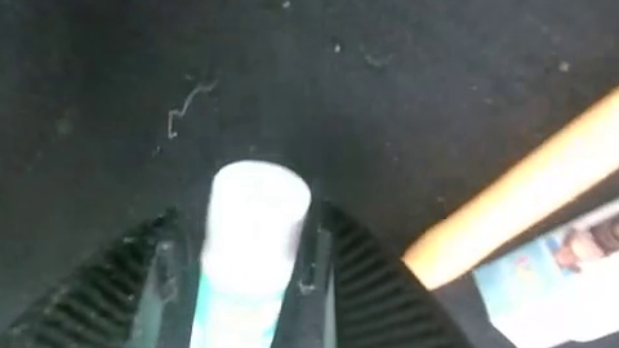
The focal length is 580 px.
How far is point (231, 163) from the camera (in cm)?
12.5
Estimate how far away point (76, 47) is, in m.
0.113
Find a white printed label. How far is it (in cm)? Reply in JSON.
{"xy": [575, 261], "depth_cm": 12.2}
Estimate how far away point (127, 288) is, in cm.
10.4
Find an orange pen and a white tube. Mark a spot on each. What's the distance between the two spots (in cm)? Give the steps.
Orange pen: at (537, 190), depth ~ 11.9 cm
White tube: at (246, 286), depth ~ 12.1 cm
Gap across the image ~ 6.2 cm
Depth gap = 12.1 - 11.9 = 0.2 cm
Total distance = sqrt(gap across the image**2 + depth gap**2) = sqrt(6.2**2 + 0.2**2) = 6.2 cm
